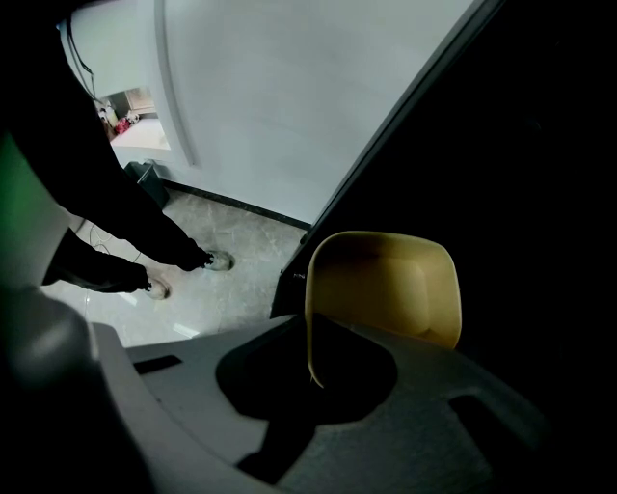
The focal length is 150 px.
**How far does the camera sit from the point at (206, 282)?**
66.4 centimetres

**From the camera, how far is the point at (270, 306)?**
72.2 centimetres

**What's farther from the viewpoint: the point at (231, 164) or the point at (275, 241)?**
The point at (275, 241)

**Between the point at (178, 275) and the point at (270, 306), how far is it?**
53.6 centimetres

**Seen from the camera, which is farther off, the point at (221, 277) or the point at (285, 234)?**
The point at (285, 234)

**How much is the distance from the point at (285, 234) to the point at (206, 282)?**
52.1 centimetres

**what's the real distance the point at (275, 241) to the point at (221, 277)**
36.1 centimetres

